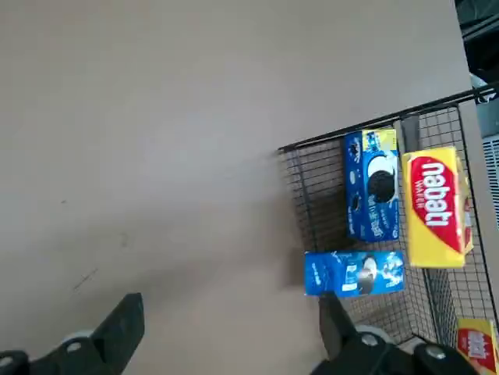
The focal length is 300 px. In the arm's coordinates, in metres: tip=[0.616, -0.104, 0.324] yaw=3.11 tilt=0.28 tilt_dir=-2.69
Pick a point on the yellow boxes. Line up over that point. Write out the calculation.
Yellow boxes: pixel (437, 207)
Where the gripper would land: (195, 227)
Gap right in the image ≈ 0.162 m
Gap up in the image ≈ 0.041 m
Image right, in the arm's axes = (cos(yaw), sin(yaw)) = (cos(3.11), sin(3.11)) = (-1.000, 0.032)
Image up, in the arm's axes = (-sin(yaw), cos(yaw)) = (-0.032, -1.000)
Move = gap right * image right + gap up * image up = 0.162 * (-1.000, 0.032) + 0.041 * (-0.032, -1.000) = (-0.163, -0.036) m
New position = tip + move = (0.616, -0.104) + (-0.163, -0.036) = (0.453, -0.140) m
Distance to move = sqrt((-0.163)^2 + (-0.036)^2) = 0.167 m
Lined up before the move (within 0.02 m)? 0.167 >= 0.02, so no
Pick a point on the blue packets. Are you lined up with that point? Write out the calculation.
Blue packets: pixel (373, 184)
Where the gripper would land: (195, 227)
Gap right in the image ≈ 0.264 m
Gap up in the image ≈ 0.063 m
Image right, in the arm's axes = (cos(yaw), sin(yaw)) = (cos(3.11), sin(3.11)) = (-1.000, 0.032)
Image up, in the arm's axes = (-sin(yaw), cos(yaw)) = (-0.032, -1.000)
Move = gap right * image right + gap up * image up = 0.264 * (-1.000, 0.032) + 0.063 * (-0.032, -1.000) = (-0.266, -0.055) m
New position = tip + move = (0.616, -0.104) + (-0.266, -0.055) = (0.350, -0.159) m
Distance to move = sqrt((-0.266)^2 + (-0.055)^2) = 0.272 m
Lined up (within 0.02 m)? 0.272 >= 0.02, so no
